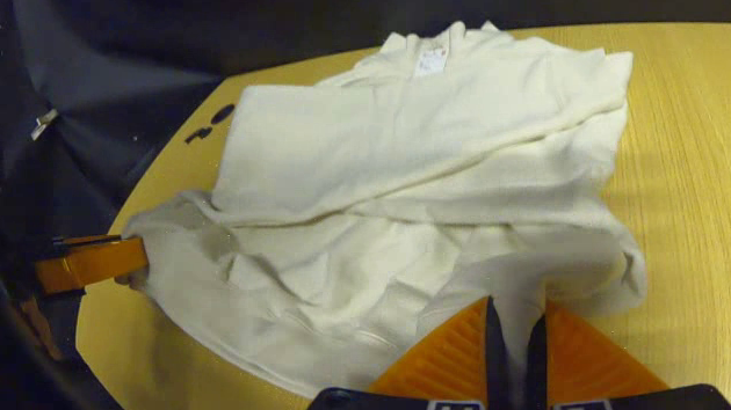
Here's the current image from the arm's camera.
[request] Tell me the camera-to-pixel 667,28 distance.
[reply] 292mm.
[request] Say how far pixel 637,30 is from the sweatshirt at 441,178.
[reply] 339mm.
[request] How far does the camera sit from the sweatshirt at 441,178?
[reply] 289mm.
